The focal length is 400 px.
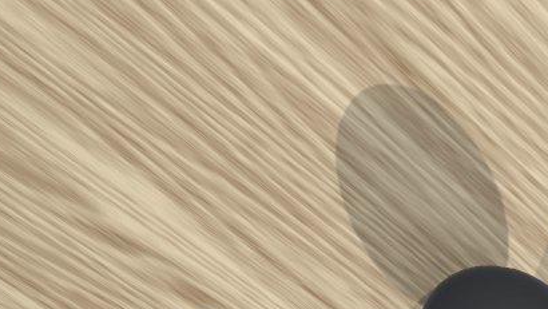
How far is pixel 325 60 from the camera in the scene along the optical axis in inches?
6.84

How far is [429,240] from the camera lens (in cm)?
19.1

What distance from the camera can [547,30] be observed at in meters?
0.16

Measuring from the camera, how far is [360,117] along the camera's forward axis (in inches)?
7.03

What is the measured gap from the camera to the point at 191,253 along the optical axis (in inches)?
8.01

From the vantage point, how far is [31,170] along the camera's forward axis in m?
0.20

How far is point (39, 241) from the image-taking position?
209 mm

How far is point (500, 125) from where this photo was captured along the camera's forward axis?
174 millimetres

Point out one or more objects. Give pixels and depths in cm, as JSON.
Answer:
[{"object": "ball", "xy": [505, 305], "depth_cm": 14.5}]
